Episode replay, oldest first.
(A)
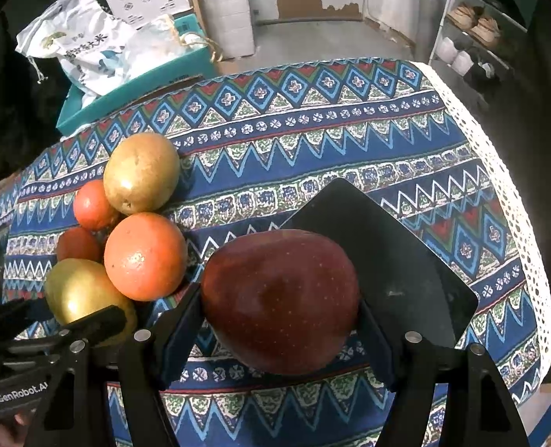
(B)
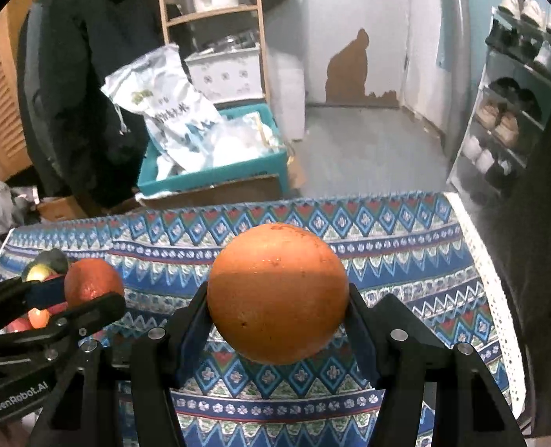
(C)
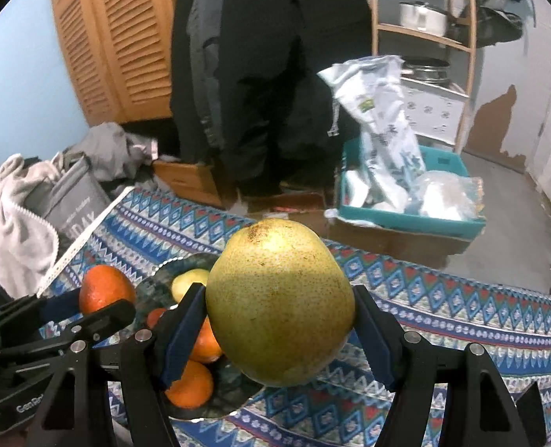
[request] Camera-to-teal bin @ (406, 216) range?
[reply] 43.0 cm.
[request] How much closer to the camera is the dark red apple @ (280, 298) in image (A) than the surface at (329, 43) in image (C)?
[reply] 33.1 cm.
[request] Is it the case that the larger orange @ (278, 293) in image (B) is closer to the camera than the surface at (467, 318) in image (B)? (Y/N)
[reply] Y.
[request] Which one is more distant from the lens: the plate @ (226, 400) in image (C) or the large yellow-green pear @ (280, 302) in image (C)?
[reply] The plate.
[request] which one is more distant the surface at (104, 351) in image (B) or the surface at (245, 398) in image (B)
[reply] The surface at (245, 398) in image (B).
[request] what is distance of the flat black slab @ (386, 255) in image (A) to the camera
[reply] 15.9 cm.
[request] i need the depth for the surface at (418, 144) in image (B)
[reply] 116.8 cm.
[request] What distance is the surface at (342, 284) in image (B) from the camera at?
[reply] 9.0 cm.
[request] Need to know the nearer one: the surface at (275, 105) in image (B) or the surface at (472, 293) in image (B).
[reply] The surface at (472, 293) in image (B).
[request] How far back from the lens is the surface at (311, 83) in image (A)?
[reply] 22.4 cm.
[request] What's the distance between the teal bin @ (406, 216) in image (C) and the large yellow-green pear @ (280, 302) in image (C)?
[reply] 43.1 cm.
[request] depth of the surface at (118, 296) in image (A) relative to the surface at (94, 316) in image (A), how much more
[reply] 3.0 cm.
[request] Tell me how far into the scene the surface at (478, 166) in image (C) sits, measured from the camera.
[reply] 108.3 cm.
